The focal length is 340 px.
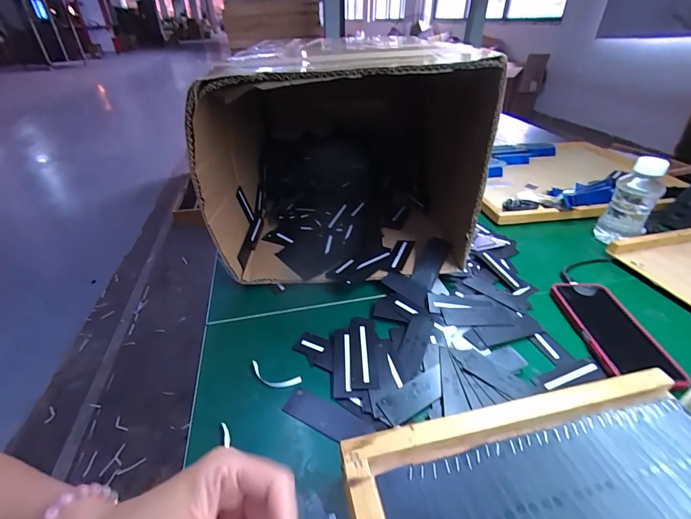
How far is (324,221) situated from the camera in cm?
61.0

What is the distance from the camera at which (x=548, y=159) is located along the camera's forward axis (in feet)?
3.34

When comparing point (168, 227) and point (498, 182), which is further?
point (168, 227)

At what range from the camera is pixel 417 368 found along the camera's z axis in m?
0.39

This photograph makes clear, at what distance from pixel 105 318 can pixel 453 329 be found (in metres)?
1.64

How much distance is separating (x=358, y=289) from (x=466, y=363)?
0.18 m

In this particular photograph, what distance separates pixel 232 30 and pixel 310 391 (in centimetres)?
105.0

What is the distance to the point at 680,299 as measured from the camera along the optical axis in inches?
19.52

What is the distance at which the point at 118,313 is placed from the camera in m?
1.56

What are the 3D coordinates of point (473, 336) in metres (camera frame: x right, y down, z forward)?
(0.159, 0.096, 0.429)

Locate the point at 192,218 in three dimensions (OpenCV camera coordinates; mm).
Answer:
(-923, -244, 2076)

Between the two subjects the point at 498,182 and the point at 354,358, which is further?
the point at 498,182

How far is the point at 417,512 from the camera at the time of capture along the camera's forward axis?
234 mm

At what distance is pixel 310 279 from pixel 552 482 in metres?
0.35

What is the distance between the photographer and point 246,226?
1.875 feet

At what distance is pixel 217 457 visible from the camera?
0.645 feet

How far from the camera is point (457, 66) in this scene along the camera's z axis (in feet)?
1.18

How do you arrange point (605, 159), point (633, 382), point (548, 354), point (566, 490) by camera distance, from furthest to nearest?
point (605, 159)
point (548, 354)
point (633, 382)
point (566, 490)

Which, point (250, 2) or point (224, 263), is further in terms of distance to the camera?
point (250, 2)

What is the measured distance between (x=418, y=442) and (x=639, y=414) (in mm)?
191

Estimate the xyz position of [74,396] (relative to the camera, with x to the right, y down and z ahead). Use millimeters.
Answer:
(-969, 489, 1229)

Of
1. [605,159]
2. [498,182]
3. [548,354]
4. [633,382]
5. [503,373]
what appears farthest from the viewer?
[605,159]

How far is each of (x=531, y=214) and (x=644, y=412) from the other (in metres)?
0.46
